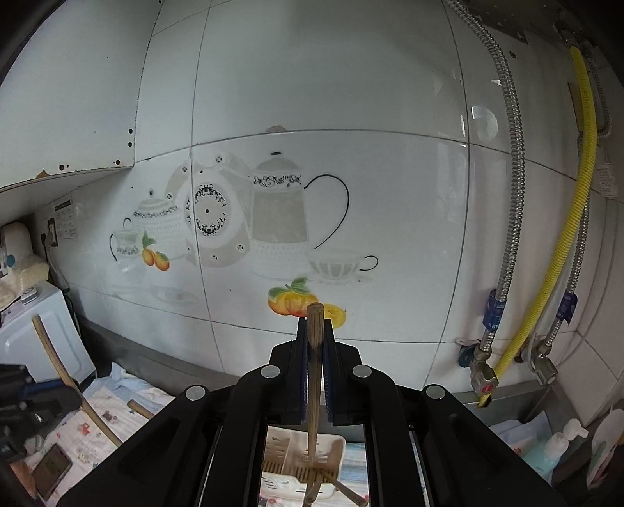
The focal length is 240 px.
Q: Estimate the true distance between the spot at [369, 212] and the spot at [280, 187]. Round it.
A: That's roughly 10 centimetres.
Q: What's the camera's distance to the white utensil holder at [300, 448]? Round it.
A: The depth is 25 centimetres.
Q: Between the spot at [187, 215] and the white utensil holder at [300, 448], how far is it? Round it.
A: Just about 34 centimetres.
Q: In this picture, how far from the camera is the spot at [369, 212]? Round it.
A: Around 24 centimetres.
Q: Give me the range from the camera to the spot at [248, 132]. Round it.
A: I'd estimate 24 centimetres.
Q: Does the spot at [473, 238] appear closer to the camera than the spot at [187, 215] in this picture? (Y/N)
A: Y
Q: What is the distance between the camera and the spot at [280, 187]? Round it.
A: It's about 25 centimetres away.
